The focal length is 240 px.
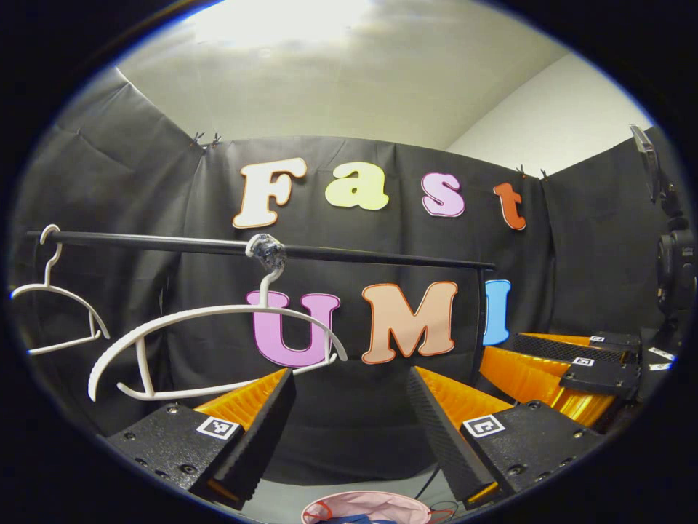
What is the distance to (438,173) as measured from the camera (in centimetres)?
93.2

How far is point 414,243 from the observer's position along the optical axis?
80.3 centimetres

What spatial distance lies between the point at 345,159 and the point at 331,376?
37.52 inches

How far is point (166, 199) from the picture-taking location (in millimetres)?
711

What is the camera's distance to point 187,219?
81.2 cm

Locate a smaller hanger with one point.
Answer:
(57, 305)

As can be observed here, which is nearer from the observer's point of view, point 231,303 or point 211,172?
point 231,303

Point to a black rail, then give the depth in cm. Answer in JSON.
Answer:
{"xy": [177, 244], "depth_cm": 19.8}

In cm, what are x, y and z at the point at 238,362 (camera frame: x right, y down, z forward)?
(-37.3, 37.7, 65.0)

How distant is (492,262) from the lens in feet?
2.592

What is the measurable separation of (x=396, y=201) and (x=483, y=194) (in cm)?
44.7

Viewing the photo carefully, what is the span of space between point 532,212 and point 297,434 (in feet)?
4.905

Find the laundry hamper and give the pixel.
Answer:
(366,502)

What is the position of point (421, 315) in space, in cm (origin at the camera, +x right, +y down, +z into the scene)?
(23.6, 19.8, 71.6)

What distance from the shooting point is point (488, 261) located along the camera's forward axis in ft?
2.594

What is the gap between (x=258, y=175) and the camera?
856 mm

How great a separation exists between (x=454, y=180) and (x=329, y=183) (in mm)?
559

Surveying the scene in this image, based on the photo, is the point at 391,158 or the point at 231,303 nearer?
the point at 231,303

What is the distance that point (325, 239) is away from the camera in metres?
0.783

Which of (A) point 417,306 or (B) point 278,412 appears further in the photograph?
(A) point 417,306
